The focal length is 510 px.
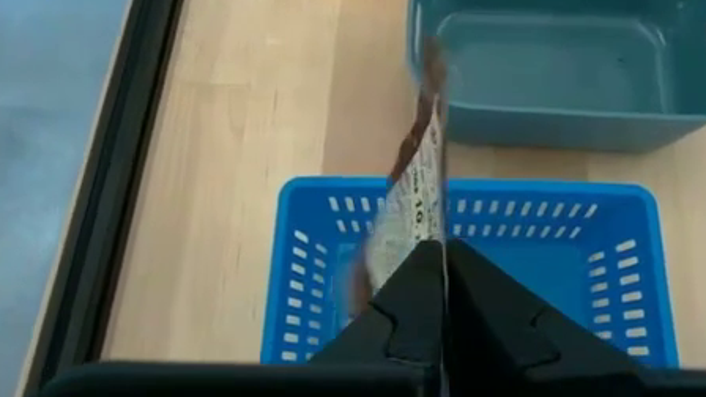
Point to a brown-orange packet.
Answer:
(415,185)

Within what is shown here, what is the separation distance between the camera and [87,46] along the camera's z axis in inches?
53.76

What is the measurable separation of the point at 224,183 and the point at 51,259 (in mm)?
1106

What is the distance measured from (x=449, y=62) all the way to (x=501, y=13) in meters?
0.044

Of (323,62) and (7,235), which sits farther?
(7,235)

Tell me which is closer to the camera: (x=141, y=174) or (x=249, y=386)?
(x=249, y=386)

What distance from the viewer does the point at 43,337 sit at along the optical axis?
0.813ft

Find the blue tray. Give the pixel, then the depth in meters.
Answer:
(574,248), 0.246 meters

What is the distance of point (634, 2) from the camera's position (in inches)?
10.54

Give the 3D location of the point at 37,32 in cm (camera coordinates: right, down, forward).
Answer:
(-84.2, -44.6, 139.8)

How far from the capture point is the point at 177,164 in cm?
28.7

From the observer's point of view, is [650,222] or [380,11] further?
[380,11]

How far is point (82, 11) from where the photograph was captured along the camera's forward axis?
1403 mm

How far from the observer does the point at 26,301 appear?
46.20 inches

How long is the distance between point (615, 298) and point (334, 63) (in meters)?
0.193

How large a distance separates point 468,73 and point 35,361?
0.258m

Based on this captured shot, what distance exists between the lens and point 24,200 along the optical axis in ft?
4.099

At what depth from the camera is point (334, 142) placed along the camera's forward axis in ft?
0.924

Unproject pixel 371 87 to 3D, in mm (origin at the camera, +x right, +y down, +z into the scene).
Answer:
(11, -64, 290)
